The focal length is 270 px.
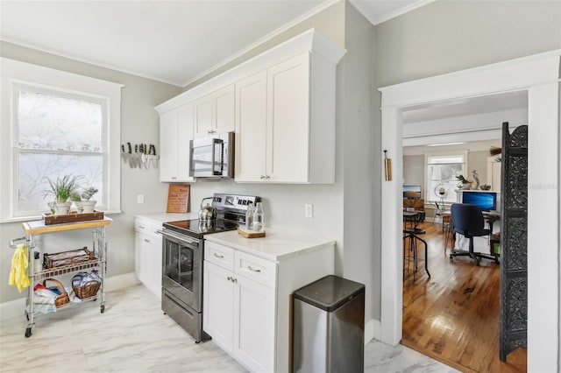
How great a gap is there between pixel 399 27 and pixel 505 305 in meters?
2.39

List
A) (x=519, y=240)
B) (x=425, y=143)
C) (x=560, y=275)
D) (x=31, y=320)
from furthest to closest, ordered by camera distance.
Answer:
1. (x=425, y=143)
2. (x=31, y=320)
3. (x=519, y=240)
4. (x=560, y=275)

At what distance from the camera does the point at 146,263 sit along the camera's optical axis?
10.9ft

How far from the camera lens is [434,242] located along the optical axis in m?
6.34

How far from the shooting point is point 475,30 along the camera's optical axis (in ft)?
6.47

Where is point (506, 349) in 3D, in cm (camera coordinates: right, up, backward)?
(175, -127, -212)

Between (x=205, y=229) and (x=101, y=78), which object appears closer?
(x=205, y=229)

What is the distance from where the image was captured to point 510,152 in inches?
82.3

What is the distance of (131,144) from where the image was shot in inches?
144

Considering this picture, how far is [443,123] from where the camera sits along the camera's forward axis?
535 centimetres

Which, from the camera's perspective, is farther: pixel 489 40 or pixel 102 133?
pixel 102 133

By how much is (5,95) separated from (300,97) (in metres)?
3.09

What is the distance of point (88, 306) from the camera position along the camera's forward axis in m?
3.07

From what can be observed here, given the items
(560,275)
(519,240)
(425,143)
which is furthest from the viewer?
(425,143)

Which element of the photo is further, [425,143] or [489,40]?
[425,143]

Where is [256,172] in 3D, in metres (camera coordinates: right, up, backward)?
(-0.21, 0.12, -2.39)

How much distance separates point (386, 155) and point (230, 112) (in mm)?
1499

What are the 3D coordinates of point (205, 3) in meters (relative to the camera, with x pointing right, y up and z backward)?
(-0.61, 1.50, -2.24)

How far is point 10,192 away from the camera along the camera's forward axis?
2852 millimetres

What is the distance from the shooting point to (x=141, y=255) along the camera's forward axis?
3473 mm

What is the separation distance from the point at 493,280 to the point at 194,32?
501 cm

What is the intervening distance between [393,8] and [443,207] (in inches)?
322

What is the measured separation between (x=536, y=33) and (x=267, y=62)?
181 centimetres
